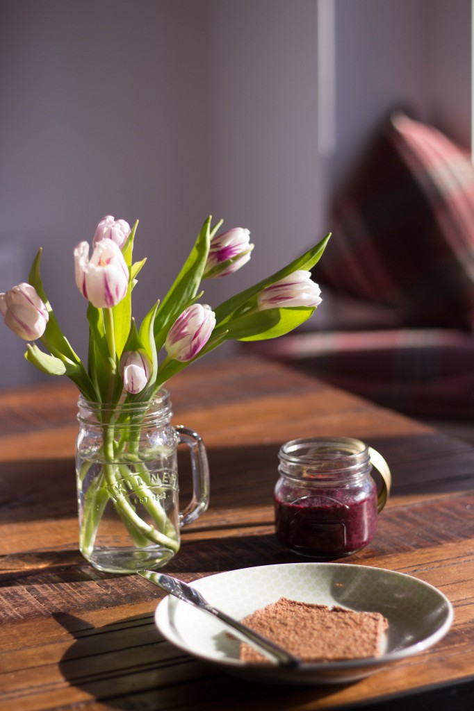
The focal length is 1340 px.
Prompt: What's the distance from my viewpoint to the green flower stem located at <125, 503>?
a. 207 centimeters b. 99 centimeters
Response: b

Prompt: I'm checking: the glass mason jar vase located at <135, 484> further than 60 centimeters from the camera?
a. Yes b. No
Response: a

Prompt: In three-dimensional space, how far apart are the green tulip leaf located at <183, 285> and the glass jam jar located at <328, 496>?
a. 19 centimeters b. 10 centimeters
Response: a

